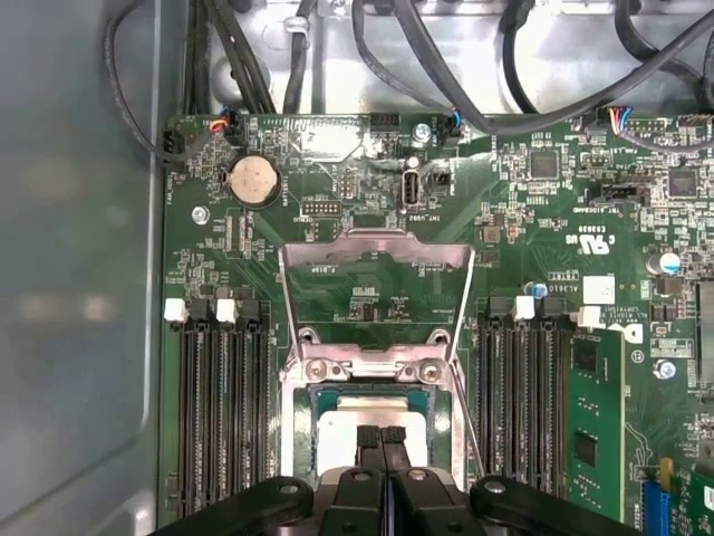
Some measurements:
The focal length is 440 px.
Prompt: Please estimate how far the spot at pixel (x=370, y=441) lies from the spot at pixel (x=630, y=314). Report lengths in inches. Return JSON.
Response: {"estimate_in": 4.8}

Prompt: Depth estimate for the spot at pixel (x=287, y=460), please. Report lengths in inches. Return JSON.
Response: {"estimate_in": 7.2}

Prompt: So how far away from us is the spot at pixel (x=530, y=219) in this picture? Report lengths in inches. Return JSON.
Response: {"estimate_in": 7.3}

Prompt: distance camera the spot at pixel (x=588, y=393)
Report lengths in inches. Return JSON.
Response: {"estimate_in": 6.4}

Prompt: Need to know if the spot at pixel (x=657, y=444) is further from the camera than the spot at pixel (x=370, y=441). Return JSON.
Response: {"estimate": true}

Prompt: Is the gap between the camera and the spot at pixel (x=630, y=314) smaller than 20 inches? Return JSON.
Response: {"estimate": true}

Prompt: I'd like to know the distance between the spot at pixel (x=287, y=460) and the spot at pixel (x=530, y=219). Report lengths in inches. Return JSON.
Response: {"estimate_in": 5.6}

